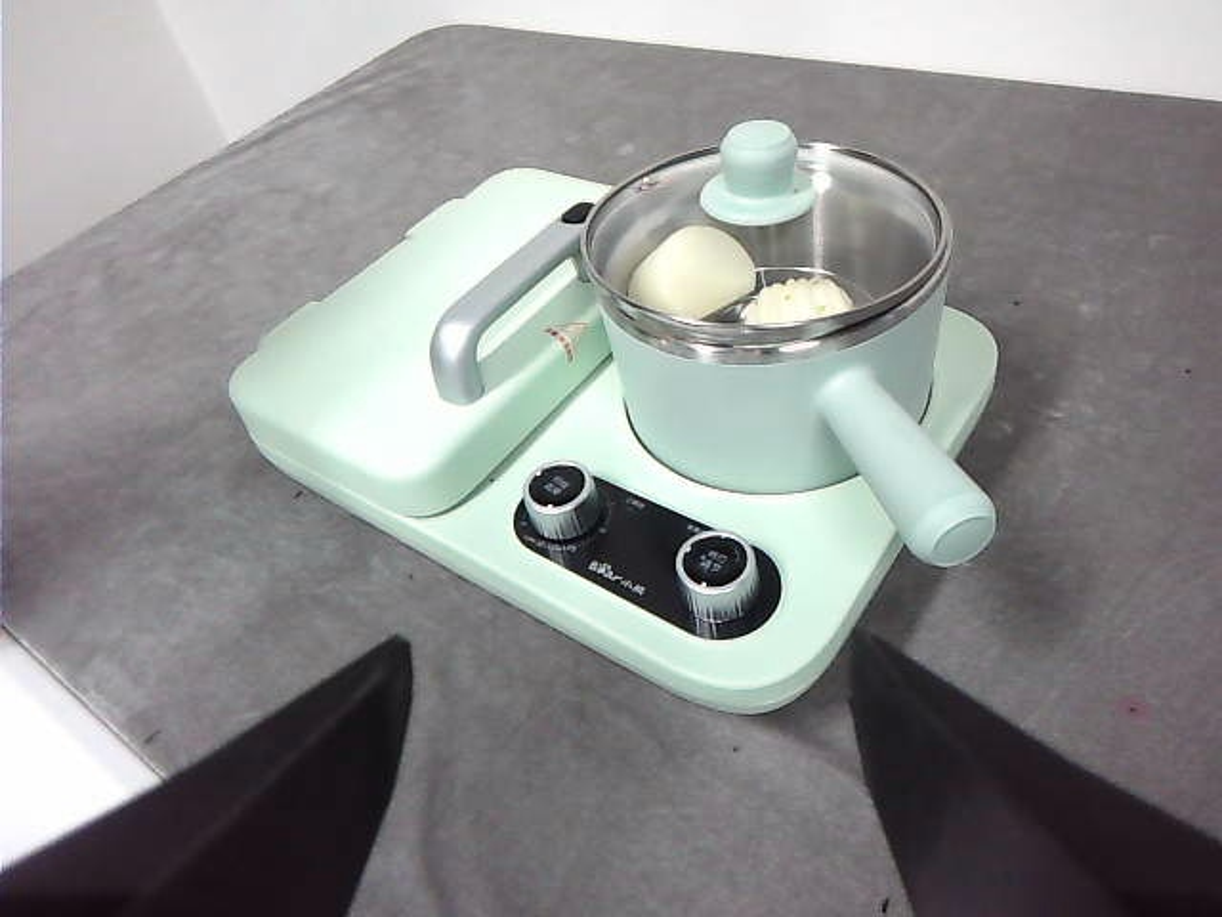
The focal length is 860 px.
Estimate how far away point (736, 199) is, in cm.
36.1
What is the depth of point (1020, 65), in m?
0.726
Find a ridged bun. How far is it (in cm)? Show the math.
Location: (797, 300)
Edge pixels: (742, 313), (842, 290)
Size in pixels = sqrt((842 - 742)**2 + (313 - 290)**2) = 103 px
Actual size ~ 4.6 cm
Distance = focal length * actual size / size in pixels = 860 * 4.6 / 103 = 38.4 cm
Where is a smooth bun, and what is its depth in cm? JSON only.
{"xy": [688, 270], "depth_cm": 40.5}
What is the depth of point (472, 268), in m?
0.501
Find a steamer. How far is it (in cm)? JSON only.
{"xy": [766, 402], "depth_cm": 35.2}
